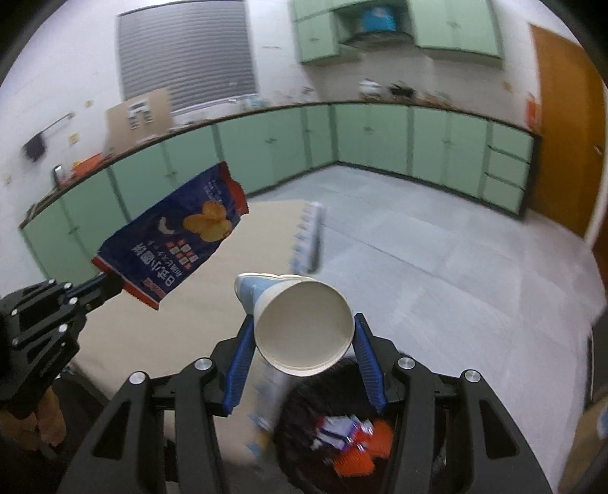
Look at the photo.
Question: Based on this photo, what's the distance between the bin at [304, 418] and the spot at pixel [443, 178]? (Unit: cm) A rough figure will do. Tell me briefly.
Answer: Going straight from the bin at [304, 418] to the spot at pixel [443, 178] covers 213 cm.

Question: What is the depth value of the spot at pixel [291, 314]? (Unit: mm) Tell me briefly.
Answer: Relative to the camera, the spot at pixel [291, 314] sits at a depth of 109 mm.

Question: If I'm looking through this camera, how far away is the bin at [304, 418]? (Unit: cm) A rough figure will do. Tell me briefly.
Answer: Looking through the camera, the bin at [304, 418] is about 44 cm away.

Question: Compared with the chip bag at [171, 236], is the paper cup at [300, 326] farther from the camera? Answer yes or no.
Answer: no

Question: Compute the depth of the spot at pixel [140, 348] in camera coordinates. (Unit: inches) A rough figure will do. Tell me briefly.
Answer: The estimated depth of the spot at pixel [140, 348] from the camera is 11 in.

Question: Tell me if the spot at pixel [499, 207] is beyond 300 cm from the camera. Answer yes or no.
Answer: no

